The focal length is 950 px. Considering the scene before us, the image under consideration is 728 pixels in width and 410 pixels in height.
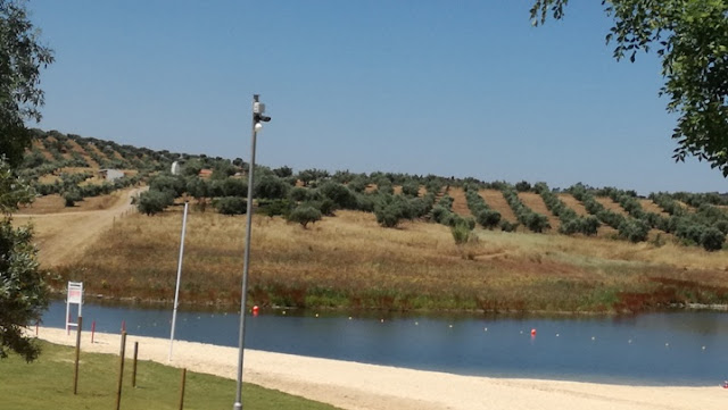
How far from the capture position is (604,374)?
43.5 metres

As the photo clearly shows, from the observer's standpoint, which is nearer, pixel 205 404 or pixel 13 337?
pixel 13 337

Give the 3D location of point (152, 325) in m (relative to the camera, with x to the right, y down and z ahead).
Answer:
(-10.93, 6.25, 49.12)

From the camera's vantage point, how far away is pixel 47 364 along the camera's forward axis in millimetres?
28172

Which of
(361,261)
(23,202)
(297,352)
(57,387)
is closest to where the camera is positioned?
(23,202)

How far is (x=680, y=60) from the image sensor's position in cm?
1555

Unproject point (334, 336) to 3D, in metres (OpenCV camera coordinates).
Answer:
(-1.52, 6.89, 49.53)

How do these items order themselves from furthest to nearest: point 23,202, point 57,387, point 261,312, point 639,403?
1. point 261,312
2. point 639,403
3. point 57,387
4. point 23,202

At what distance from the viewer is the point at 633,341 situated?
5309cm

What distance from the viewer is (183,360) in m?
34.0

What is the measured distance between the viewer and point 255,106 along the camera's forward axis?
19328mm

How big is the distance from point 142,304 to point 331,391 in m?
30.3

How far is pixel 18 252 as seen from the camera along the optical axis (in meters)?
17.9

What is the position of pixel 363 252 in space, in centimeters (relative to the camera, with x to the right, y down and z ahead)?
(-5, 385, 7631)

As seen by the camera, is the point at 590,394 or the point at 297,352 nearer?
the point at 590,394

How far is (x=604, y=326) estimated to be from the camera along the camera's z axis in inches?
2343

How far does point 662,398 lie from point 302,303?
31.0m

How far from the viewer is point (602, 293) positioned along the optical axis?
70375 mm

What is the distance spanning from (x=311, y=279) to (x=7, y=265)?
161 ft

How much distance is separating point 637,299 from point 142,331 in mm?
39759

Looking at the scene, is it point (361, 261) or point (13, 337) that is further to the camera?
point (361, 261)

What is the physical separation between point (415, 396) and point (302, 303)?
31.5 m

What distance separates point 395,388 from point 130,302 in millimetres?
30951
